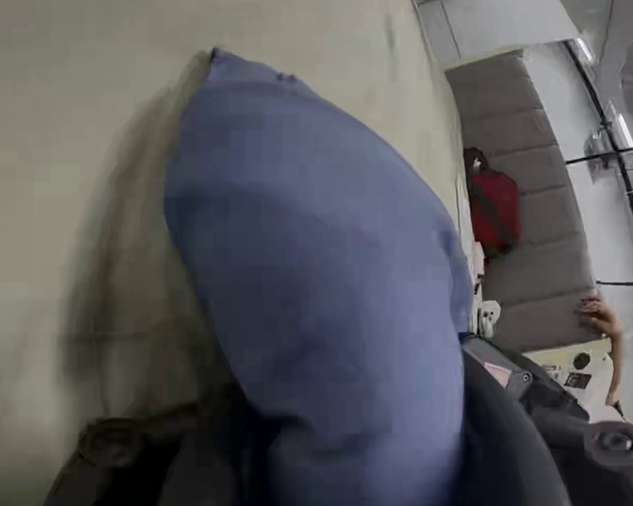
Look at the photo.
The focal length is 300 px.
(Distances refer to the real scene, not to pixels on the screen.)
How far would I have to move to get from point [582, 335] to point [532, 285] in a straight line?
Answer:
~22.3 centimeters
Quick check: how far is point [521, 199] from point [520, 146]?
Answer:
Roughly 19.9 centimeters.
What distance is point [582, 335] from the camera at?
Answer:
That's 60.2 centimeters.
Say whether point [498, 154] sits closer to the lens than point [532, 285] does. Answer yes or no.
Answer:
no
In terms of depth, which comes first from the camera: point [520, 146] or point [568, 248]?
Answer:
Point [568, 248] sits closer.
